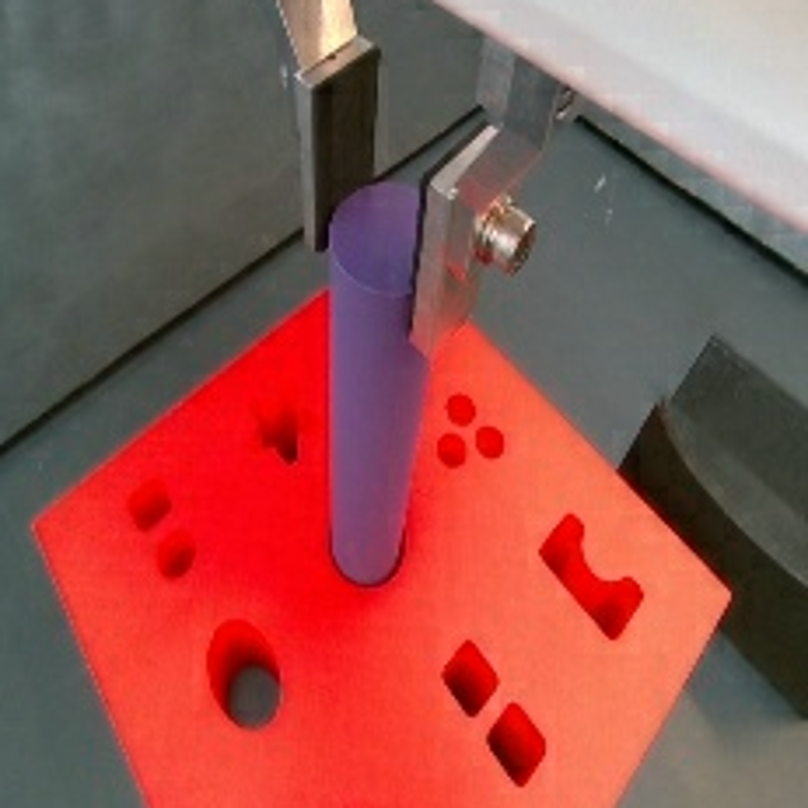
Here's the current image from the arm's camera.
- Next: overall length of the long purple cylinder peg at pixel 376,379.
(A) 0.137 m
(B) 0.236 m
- A
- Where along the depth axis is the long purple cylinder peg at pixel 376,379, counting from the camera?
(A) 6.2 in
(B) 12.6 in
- A
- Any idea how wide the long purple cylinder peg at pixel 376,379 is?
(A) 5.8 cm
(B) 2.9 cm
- B
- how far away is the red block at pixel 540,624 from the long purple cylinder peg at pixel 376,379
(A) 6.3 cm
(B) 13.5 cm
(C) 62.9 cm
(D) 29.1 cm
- B
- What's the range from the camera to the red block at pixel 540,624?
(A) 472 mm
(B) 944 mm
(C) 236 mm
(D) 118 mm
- C
